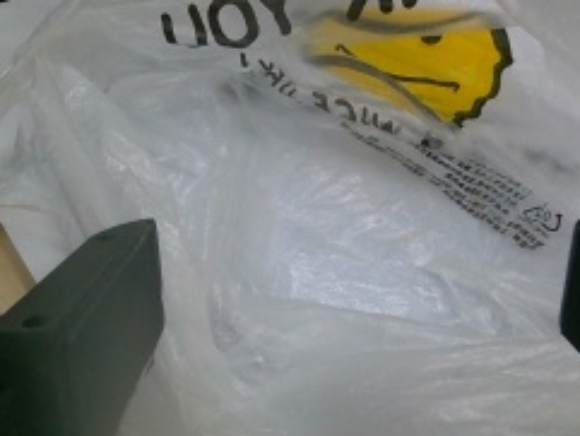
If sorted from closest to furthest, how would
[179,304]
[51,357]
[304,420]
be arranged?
[51,357]
[304,420]
[179,304]

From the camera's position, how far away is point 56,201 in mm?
260

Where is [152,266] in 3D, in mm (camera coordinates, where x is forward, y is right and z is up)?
(96, -25, -9)

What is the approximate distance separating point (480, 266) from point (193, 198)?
0.12 metres

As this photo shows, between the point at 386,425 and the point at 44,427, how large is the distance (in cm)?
11.6

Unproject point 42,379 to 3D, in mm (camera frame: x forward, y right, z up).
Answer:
(65, -30, -20)

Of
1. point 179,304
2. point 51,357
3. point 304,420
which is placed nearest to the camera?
point 51,357

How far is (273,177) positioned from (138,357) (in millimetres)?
156

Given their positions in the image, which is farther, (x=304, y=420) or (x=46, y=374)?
(x=304, y=420)

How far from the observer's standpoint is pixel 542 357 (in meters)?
0.17

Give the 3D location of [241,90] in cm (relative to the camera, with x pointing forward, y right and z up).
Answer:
(26.7, -2.4, 6.5)

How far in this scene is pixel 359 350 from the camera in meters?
0.18

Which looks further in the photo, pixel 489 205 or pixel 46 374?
pixel 489 205

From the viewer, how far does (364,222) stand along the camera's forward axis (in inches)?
8.52

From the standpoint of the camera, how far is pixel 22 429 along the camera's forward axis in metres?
0.07

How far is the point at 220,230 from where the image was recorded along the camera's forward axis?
0.735 feet

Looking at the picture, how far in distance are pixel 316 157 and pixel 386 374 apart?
0.11 metres

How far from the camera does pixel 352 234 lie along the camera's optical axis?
8.39 inches

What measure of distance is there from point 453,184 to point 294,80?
93mm

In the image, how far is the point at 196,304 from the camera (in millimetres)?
199

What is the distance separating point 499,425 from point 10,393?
13.8 centimetres

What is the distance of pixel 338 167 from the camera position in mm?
238

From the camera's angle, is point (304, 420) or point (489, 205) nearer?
point (304, 420)
